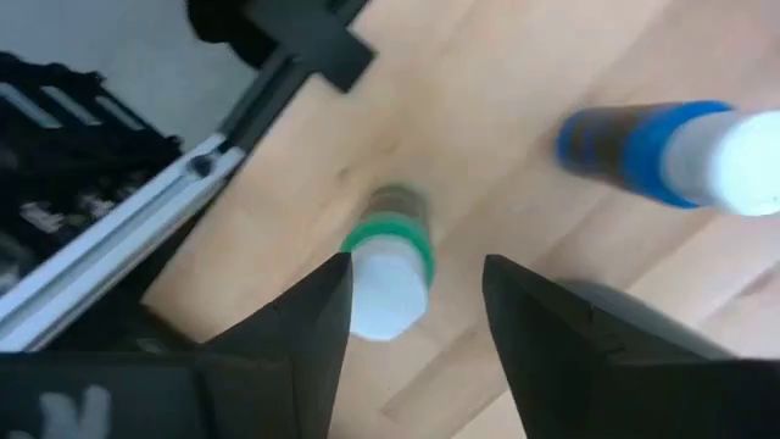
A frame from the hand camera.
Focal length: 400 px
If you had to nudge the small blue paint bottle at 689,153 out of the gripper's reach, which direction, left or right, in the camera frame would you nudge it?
Right
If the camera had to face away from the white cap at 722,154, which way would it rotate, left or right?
Left
